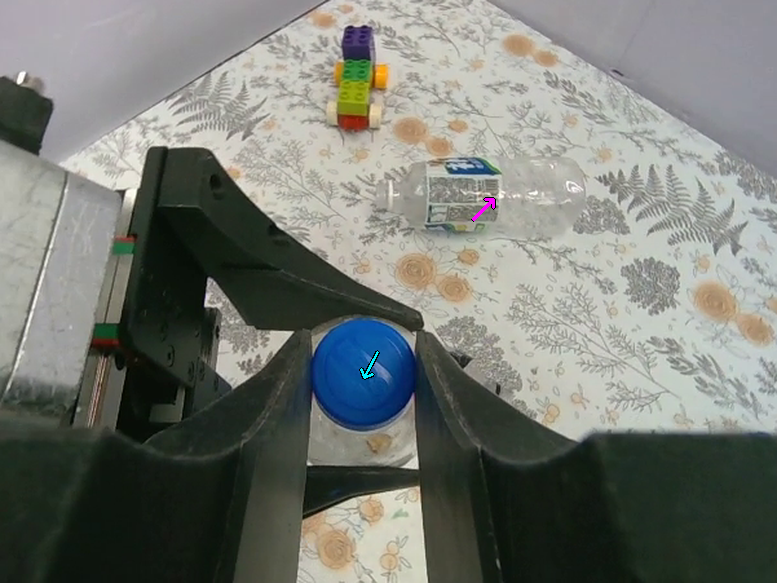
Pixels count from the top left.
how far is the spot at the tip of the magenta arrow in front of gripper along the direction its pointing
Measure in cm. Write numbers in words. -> twenty-eight centimetres
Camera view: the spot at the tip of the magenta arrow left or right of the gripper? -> right
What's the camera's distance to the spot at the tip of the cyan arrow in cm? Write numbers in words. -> fourteen centimetres
